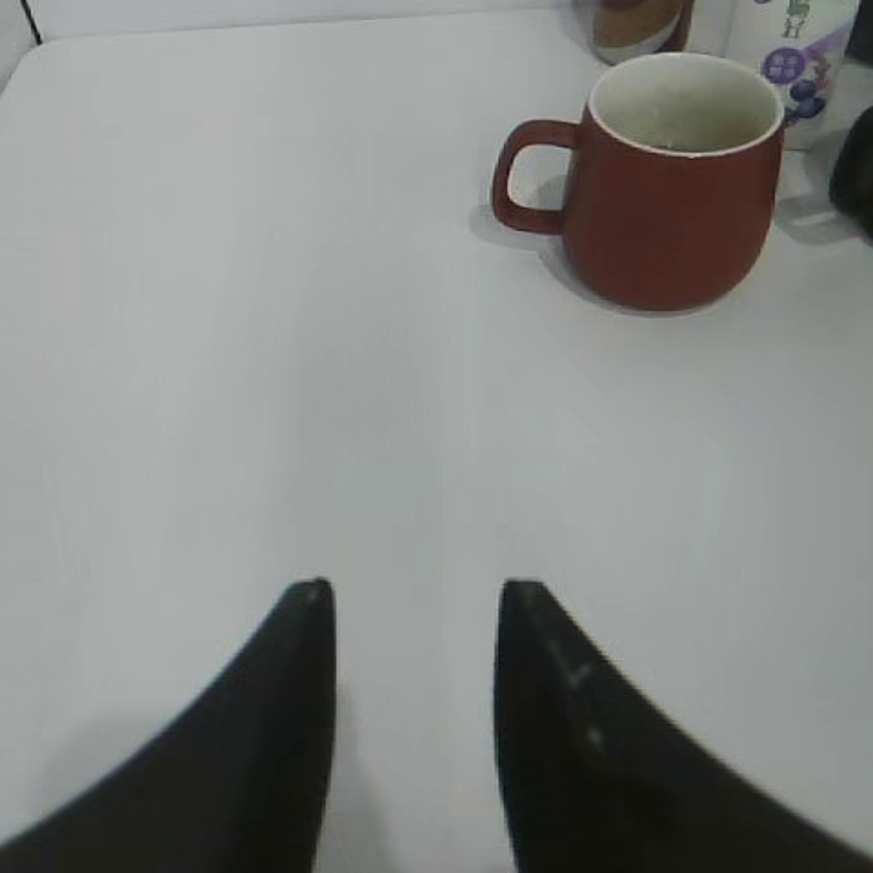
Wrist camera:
Tell me how wide the cup at x=664, y=222 is. Reply in plain English. Answer: About 117 mm across.
